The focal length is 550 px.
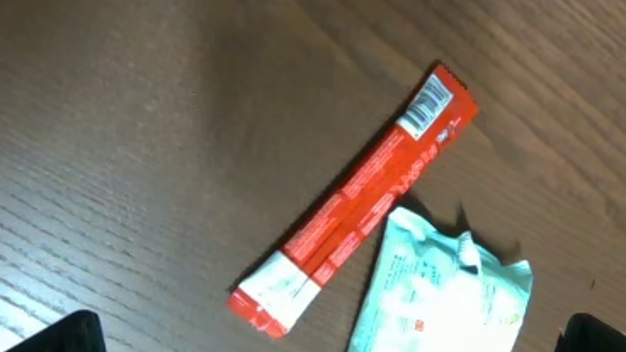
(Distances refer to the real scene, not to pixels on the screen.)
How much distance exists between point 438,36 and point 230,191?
0.431ft

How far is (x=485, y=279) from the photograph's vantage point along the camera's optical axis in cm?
26.0

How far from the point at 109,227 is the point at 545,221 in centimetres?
22.5

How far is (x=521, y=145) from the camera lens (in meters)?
0.297

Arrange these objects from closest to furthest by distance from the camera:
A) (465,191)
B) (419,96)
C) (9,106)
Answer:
(9,106), (419,96), (465,191)

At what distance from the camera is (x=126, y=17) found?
9.62 inches

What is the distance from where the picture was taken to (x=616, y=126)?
31.1cm

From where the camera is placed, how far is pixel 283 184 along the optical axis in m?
0.266

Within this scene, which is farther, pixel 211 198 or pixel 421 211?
pixel 421 211

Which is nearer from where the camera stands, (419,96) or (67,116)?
(67,116)

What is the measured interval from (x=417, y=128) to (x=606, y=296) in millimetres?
159

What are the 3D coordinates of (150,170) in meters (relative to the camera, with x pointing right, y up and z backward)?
(-0.073, 0.003, -0.251)

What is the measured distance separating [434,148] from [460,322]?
83 millimetres

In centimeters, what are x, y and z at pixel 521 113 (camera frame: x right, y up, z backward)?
(11.3, 3.4, -29.5)

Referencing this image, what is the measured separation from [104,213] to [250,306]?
0.078 m

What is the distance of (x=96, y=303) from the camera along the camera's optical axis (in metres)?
0.249

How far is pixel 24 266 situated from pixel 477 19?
0.247 metres

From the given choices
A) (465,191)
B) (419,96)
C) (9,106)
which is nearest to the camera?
(9,106)

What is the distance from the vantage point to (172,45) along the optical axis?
0.820 feet

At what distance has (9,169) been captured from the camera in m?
0.237

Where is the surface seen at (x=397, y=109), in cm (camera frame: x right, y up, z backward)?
(4.3, 3.4, -27.8)

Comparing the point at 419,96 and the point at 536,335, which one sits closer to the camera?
the point at 419,96

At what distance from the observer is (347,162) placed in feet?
0.897
